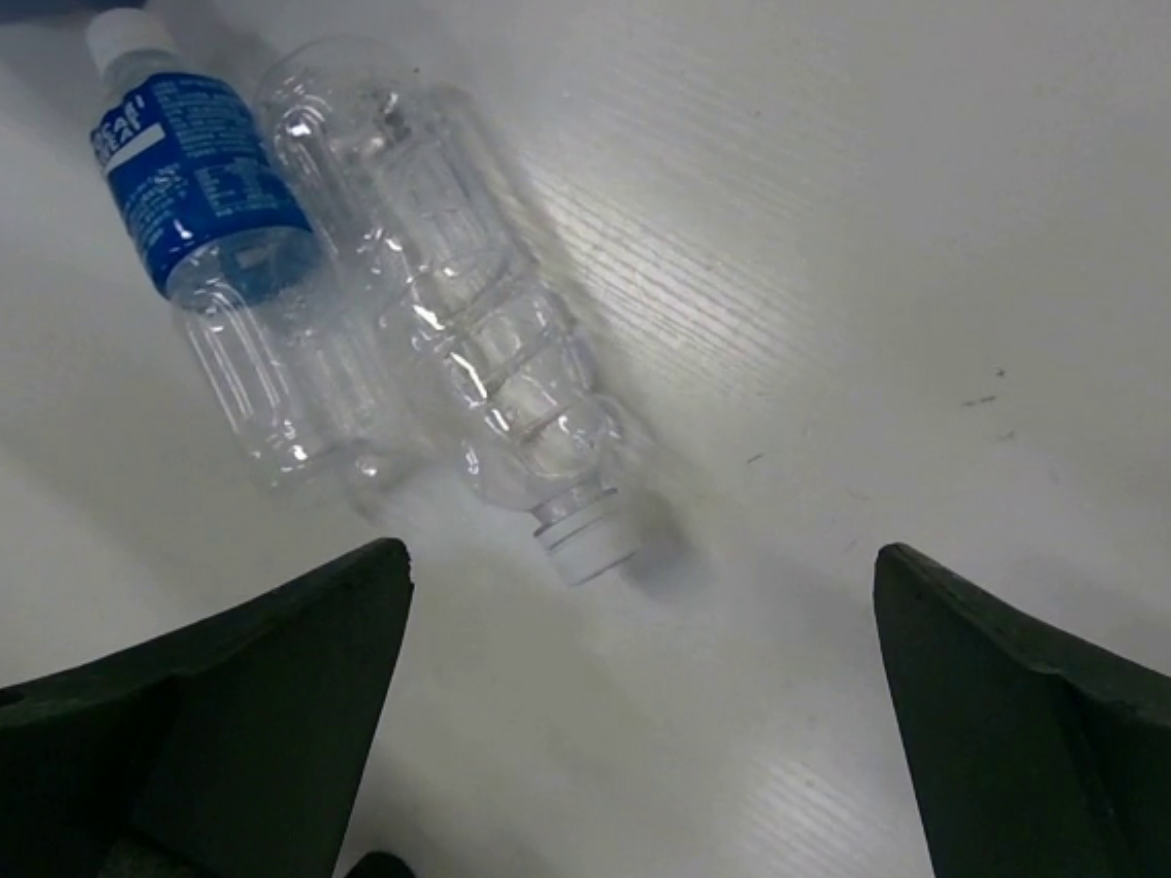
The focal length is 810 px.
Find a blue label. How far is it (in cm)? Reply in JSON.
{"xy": [182, 157], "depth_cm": 29.1}
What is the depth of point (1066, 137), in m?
0.262
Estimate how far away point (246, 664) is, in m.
0.093
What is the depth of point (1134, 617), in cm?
26.3
